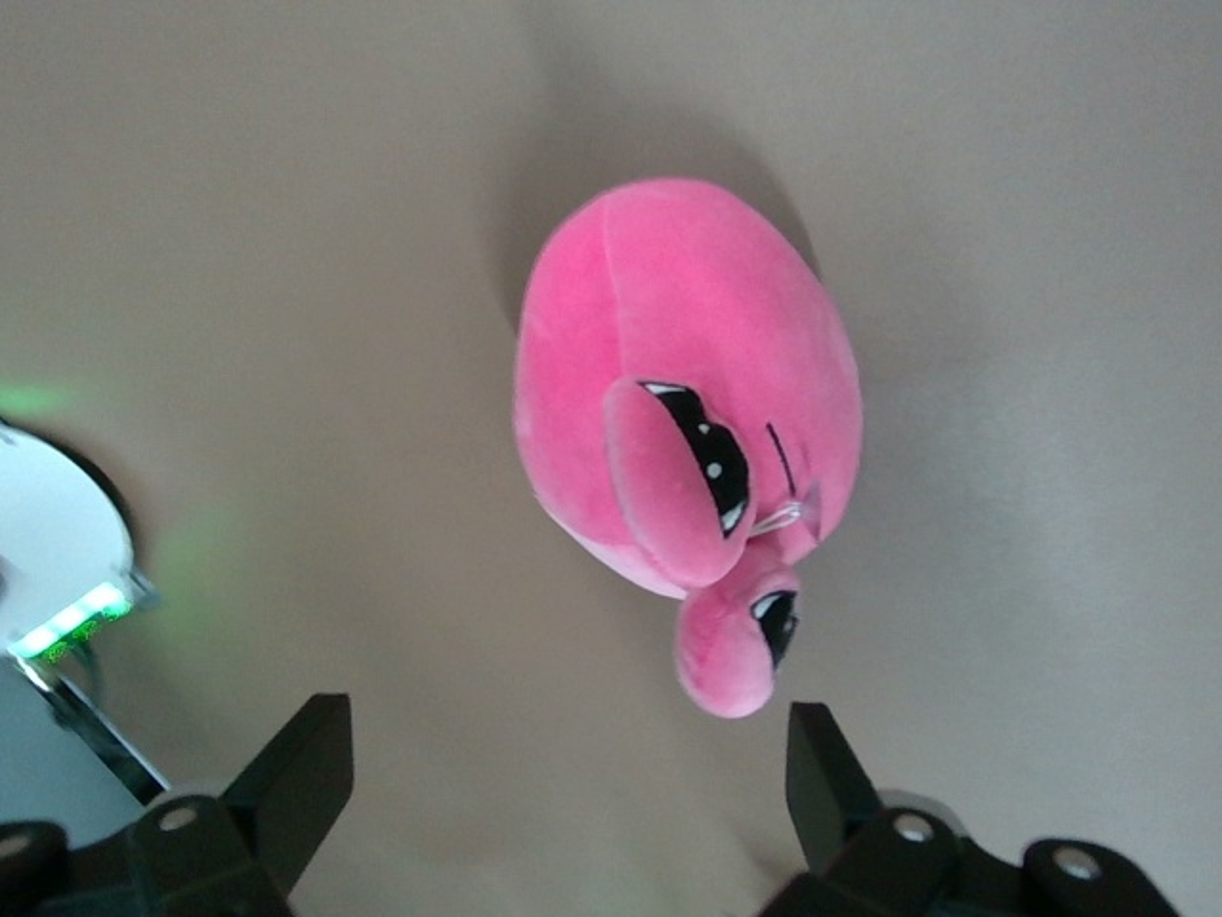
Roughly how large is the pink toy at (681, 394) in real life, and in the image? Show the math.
Actual size ~ 15.3 cm
Edge pixels: (556, 233), (804, 552)
Size in the image = sqrt((804 - 556)**2 + (552 - 233)**2) = 404 px
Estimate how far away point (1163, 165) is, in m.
0.287
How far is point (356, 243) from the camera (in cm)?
39.2
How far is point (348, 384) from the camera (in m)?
0.441
